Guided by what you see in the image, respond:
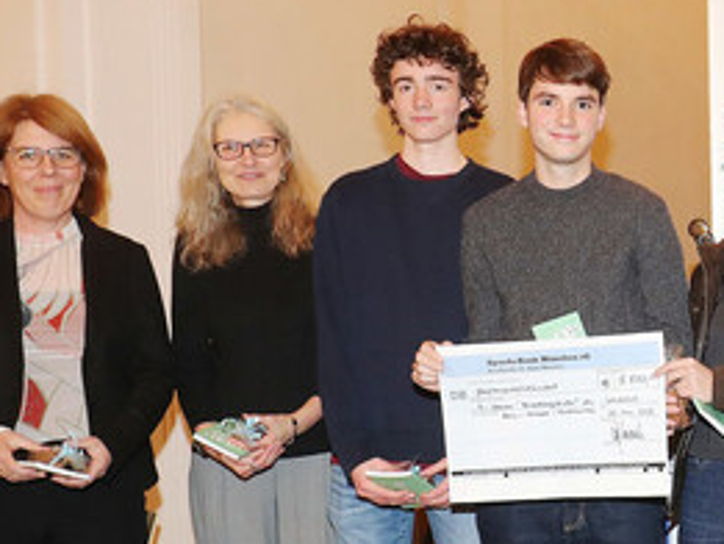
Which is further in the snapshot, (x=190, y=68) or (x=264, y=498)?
(x=190, y=68)

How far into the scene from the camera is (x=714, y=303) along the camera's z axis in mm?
2551

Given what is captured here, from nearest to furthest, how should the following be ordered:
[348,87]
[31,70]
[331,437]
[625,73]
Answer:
[331,437] → [31,70] → [348,87] → [625,73]

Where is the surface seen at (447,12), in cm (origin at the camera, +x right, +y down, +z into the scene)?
(58, -166, 818)

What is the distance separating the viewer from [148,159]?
529 centimetres

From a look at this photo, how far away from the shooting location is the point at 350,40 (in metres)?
7.28

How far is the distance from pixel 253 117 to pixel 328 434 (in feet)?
2.77

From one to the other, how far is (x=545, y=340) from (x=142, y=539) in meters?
1.25

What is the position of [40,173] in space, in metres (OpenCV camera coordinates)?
(-0.74, -0.22, 3.26)

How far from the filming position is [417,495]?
2821 mm

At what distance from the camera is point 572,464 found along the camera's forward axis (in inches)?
98.2

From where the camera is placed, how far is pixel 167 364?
3.31 metres

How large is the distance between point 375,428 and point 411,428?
9 centimetres

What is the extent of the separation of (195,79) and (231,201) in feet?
7.40

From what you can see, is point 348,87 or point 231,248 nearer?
point 231,248

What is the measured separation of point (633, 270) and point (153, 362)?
1.30 m

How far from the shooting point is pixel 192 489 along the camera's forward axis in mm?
3443

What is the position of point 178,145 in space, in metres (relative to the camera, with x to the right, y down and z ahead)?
(-0.71, -0.50, 5.44)

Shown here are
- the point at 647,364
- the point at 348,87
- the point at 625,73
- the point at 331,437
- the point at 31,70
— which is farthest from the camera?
the point at 625,73

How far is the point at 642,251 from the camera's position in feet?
8.60

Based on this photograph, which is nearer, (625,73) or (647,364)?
(647,364)

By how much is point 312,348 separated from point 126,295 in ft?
1.54

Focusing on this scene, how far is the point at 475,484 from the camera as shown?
8.48ft
